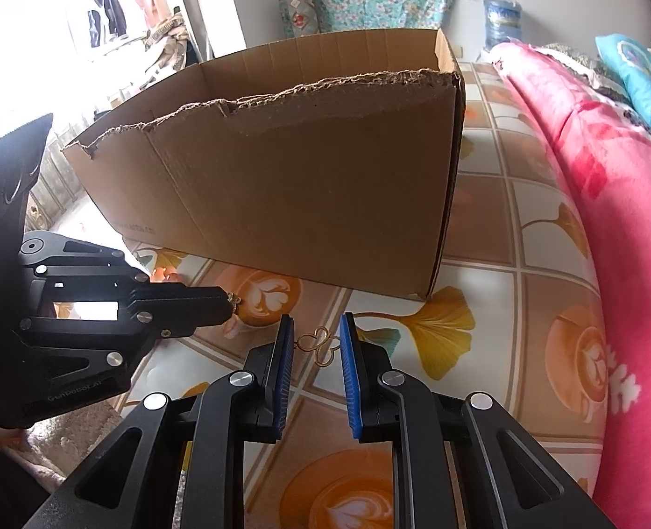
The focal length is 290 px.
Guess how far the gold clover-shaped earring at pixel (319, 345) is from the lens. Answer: Looks like 5.5 inches.
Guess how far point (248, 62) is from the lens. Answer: Looks like 10.4 inches.
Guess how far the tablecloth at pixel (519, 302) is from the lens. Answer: Looks like 5.0 inches.
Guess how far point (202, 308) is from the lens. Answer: Looks like 5.2 inches.
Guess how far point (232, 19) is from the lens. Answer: Looks like 46.7 inches.
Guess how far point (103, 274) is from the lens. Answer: Looks like 4.4 inches.
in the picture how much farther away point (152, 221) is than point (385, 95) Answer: 4.3 inches, approximately.
